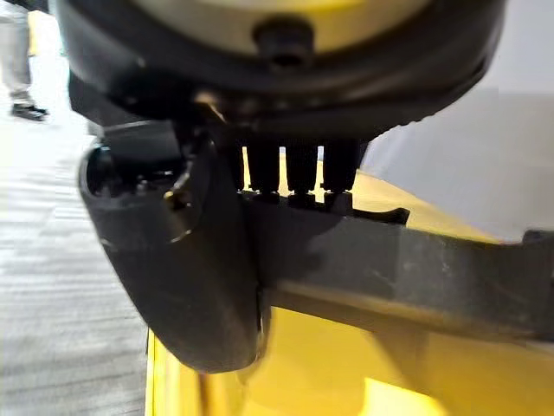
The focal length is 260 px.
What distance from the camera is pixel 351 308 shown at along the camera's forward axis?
0.284ft

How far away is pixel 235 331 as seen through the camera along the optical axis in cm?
7.9

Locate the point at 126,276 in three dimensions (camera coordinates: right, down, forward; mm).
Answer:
(-36, 15, 64)

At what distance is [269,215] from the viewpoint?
0.283 ft

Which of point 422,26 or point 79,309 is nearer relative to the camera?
point 422,26

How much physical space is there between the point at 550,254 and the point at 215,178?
108 millimetres

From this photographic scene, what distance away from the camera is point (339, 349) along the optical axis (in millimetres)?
148

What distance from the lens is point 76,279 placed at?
2.817 ft

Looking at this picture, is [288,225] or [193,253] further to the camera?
[288,225]

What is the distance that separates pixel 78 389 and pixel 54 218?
2.715ft

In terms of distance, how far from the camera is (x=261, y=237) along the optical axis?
8.3cm

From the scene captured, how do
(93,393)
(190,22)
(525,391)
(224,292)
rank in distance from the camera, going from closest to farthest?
(190,22)
(224,292)
(525,391)
(93,393)

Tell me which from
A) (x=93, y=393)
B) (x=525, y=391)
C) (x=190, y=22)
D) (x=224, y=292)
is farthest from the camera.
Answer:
(x=93, y=393)

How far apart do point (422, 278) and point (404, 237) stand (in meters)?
0.014

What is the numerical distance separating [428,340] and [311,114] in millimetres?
140

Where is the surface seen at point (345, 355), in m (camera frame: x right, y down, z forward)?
(0.039, 0.079, 0.147)

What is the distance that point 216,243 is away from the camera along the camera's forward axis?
0.065m

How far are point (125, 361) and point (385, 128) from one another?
2.701 ft

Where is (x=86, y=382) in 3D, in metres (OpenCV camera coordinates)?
(-0.439, 0.389, 0.601)

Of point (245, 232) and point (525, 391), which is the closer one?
point (245, 232)

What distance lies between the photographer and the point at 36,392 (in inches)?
21.98

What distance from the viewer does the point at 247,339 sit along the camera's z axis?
8.4cm
